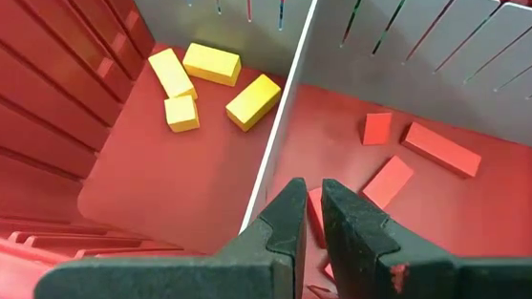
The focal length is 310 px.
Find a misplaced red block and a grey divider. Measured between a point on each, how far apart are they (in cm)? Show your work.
Misplaced red block: at (376, 128), depth ≈ 36.8 cm
Grey divider: at (180, 11), depth ≈ 33.3 cm
Gap in the image plane ≈ 25.6 cm
Depth gap = 36.8 - 33.3 = 3.5 cm
Distance = √(gap in the image plane² + depth gap²) = √(25.6² + 3.5²) = 25.8 cm
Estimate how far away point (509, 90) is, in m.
0.303
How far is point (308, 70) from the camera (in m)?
0.367
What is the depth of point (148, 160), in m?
0.353
